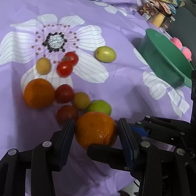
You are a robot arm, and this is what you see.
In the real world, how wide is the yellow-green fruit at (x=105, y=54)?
~4.6 cm
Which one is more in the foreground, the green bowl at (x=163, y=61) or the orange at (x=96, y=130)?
The orange
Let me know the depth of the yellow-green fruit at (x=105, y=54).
~24.3 cm
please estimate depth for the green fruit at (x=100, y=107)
~16.3 cm
